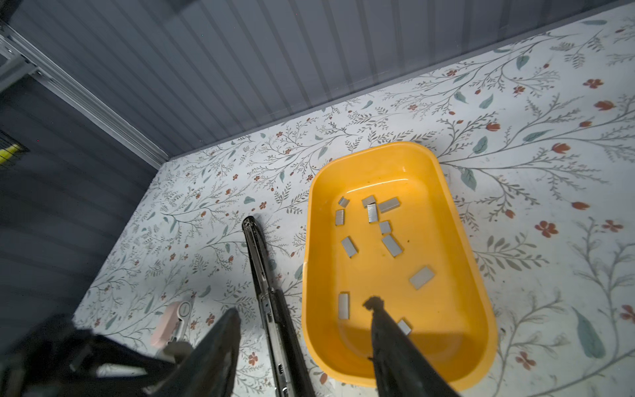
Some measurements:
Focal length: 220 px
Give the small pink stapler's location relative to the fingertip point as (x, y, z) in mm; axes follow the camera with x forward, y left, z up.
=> [270, 212, -142]
